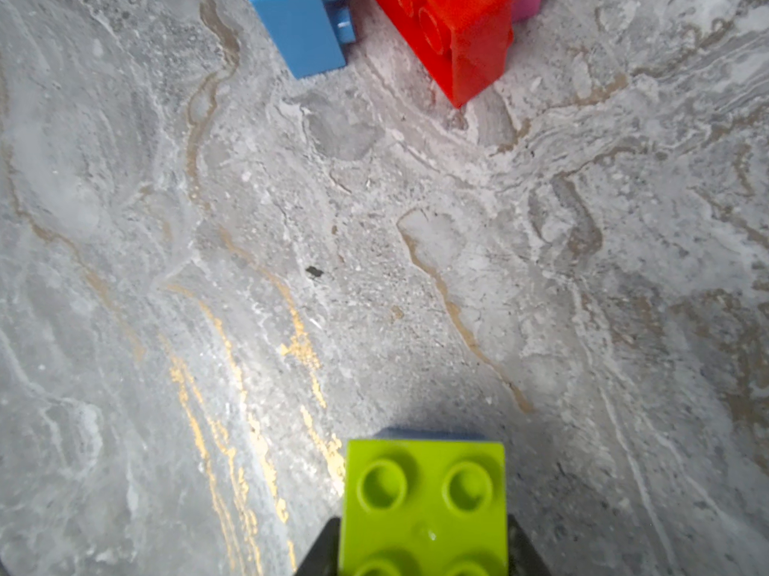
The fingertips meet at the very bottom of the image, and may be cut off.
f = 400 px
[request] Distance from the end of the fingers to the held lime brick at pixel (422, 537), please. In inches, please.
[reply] 0.8 inches
